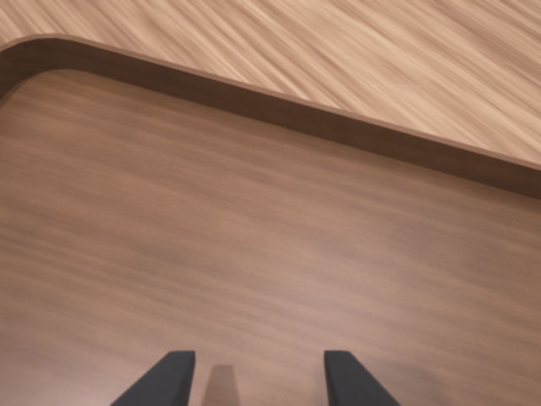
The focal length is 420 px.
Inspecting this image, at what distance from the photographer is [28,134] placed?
7.27 inches

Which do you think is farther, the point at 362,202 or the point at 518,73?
the point at 518,73

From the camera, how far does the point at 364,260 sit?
168 mm

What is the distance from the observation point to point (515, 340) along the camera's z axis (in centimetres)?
15.7

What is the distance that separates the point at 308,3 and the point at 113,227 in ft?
0.591

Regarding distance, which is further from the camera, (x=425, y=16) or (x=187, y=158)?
(x=425, y=16)

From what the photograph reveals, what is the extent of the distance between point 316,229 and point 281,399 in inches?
2.59

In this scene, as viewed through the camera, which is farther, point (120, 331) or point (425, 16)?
point (425, 16)

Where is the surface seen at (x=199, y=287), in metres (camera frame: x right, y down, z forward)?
(-0.027, 0.031, 0.157)

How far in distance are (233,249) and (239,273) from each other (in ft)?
0.034

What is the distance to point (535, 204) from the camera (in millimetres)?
190

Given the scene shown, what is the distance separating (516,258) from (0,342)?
198 millimetres

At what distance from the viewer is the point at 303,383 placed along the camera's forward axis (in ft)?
0.470

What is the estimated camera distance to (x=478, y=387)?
5.81 inches

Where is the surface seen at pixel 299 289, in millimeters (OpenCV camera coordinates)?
(11, 33, 160)

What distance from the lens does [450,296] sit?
16.4 cm

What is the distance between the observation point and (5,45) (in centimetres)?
18.6
